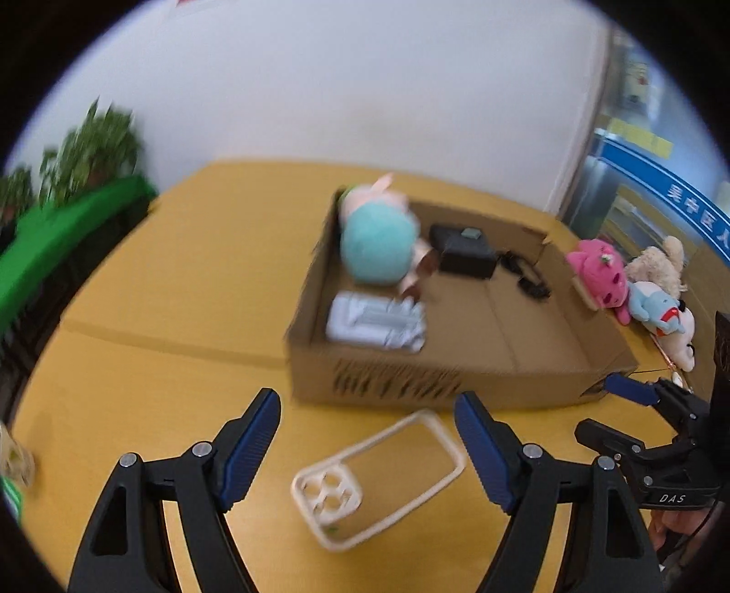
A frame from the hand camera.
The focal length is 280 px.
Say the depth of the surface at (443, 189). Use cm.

79.8cm

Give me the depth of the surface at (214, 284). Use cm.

35.2cm

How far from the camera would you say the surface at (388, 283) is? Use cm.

37.2cm

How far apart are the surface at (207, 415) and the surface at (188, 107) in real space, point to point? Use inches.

39.5in

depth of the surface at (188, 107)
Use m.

0.613m

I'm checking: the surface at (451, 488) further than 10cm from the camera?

yes

